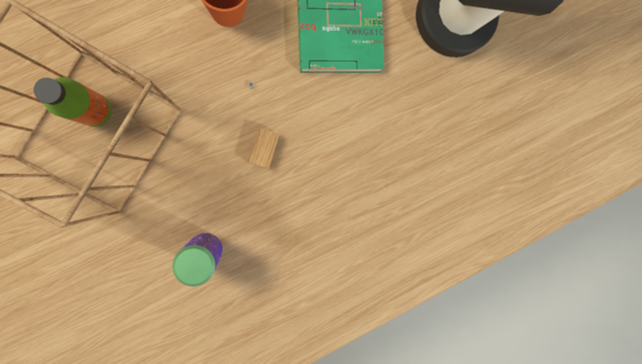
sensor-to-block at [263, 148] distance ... 666 mm
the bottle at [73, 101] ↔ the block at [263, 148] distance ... 261 mm
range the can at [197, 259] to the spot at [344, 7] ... 444 mm
